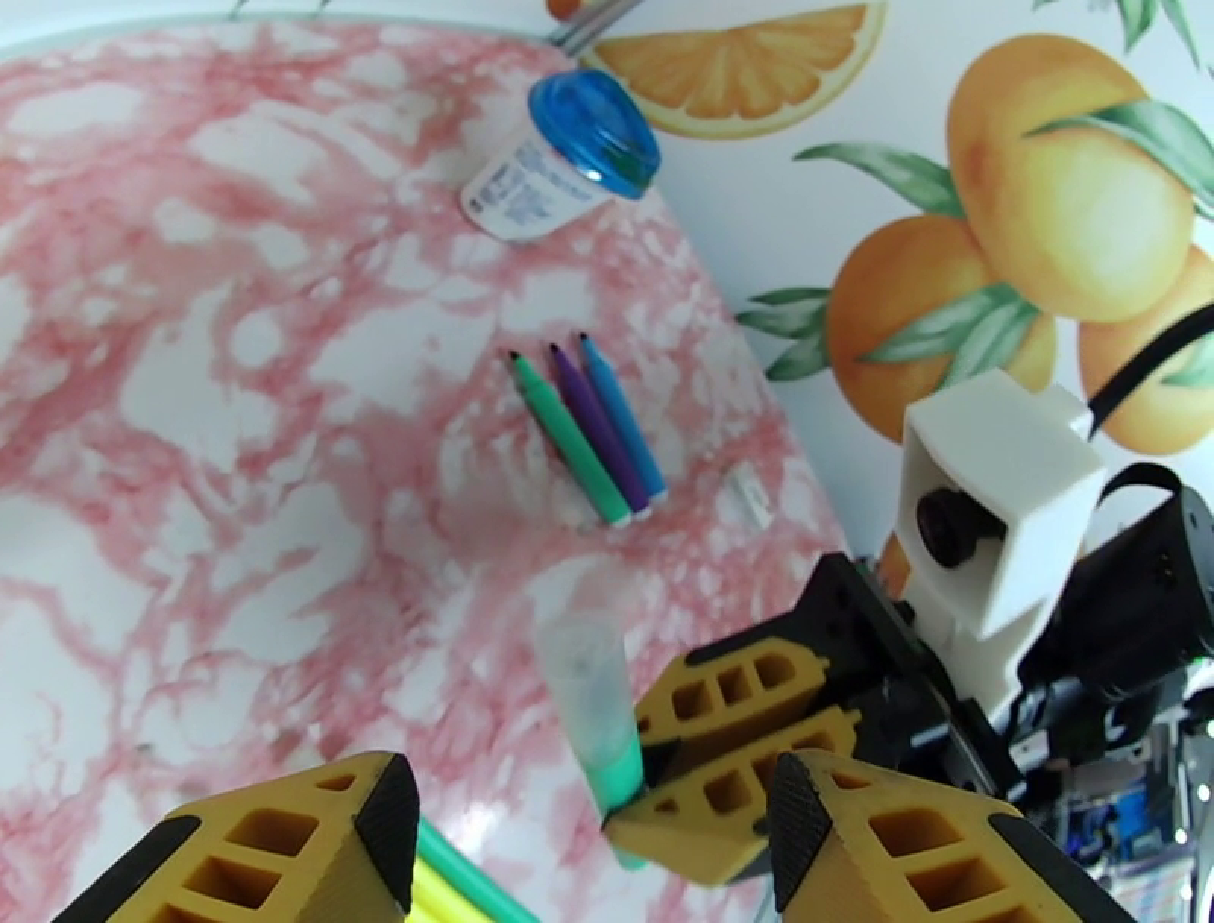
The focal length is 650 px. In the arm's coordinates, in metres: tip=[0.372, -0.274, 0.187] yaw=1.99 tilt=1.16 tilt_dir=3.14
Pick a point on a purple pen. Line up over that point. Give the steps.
Purple pen: at (575, 389)
Going straight down, the gripper lands at: (272, 762)
Gap right in the picture ≈ 0.142 m
Gap up in the picture ≈ 0.236 m
Picture right, in the arm's axes = (cos(yaw), sin(yaw)) = (cos(1.99), sin(1.99)) = (-0.407, 0.913)
Picture up, in the arm's axes = (-sin(yaw), cos(yaw)) = (-0.913, -0.407)
Move = gap right × picture right + gap up × picture up = 0.142 × (-0.407, 0.913) + 0.236 × (-0.913, -0.407) = (-0.273, 0.034) m
New position = tip + move = (0.372, -0.274) + (-0.273, 0.034) = (0.099, -0.240) m
Distance to move = √((-0.273)² + 0.034²) = 0.275 m
Already lined up (within 0.02 m)? 0.275 ≥ 0.02, so no
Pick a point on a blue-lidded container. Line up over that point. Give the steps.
Blue-lidded container: at (583, 152)
Going straight down, the gripper lands at: (272, 762)
Gap right in the picture ≈ 0.059 m
Gap up in the picture ≈ 0.310 m
Picture right, in the arm's axes = (cos(yaw), sin(yaw)) = (cos(1.99), sin(1.99)) = (-0.407, 0.913)
Picture up, in the arm's axes = (-sin(yaw), cos(yaw)) = (-0.913, -0.407)
Move = gap right × picture right + gap up × picture up = 0.059 × (-0.407, 0.913) + 0.310 × (-0.913, -0.407) = (-0.307, -0.072) m
New position = tip + move = (0.372, -0.274) + (-0.307, -0.072) = (0.065, -0.346) m
Distance to move = √((-0.307)² + (-0.072)²) = 0.315 m
Already lined up (within 0.02 m)? 0.315 ≥ 0.02, so no
